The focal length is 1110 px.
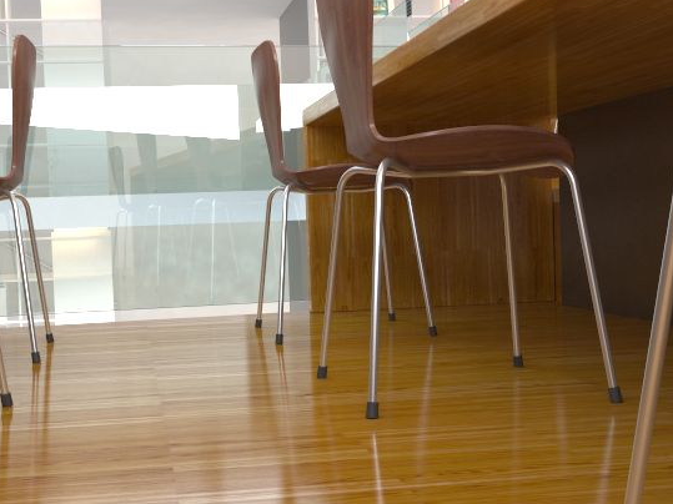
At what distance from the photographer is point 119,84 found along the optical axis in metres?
3.19

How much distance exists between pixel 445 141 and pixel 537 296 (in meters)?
1.91

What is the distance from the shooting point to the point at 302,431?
1.46m

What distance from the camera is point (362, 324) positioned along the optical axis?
9.45 feet

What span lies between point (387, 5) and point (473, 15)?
7.85 meters

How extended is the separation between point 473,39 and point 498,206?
165 cm

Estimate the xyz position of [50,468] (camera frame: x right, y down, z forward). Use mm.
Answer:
(-334, 253, 1281)

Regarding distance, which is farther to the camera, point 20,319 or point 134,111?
point 20,319

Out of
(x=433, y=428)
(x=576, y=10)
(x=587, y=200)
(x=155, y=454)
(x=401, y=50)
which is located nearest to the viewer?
(x=155, y=454)

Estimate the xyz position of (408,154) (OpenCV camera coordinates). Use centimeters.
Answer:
(11, -14, 162)

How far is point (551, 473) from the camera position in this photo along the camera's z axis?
1188mm

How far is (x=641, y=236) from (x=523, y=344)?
2.00 feet

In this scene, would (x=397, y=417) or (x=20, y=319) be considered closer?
(x=397, y=417)

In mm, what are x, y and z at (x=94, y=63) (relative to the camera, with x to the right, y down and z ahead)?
(-696, -543, 3164)

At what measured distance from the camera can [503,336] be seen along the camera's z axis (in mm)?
2514

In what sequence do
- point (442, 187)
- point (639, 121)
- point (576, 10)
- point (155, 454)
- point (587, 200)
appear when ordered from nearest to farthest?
point (155, 454) → point (576, 10) → point (639, 121) → point (587, 200) → point (442, 187)

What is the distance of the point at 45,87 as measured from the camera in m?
3.13

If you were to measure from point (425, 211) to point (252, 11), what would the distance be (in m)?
7.96

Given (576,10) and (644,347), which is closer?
(576,10)

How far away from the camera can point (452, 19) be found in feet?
5.86

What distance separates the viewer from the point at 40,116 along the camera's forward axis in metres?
3.13

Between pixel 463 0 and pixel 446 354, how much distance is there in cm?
235

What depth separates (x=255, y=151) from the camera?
3.29 m
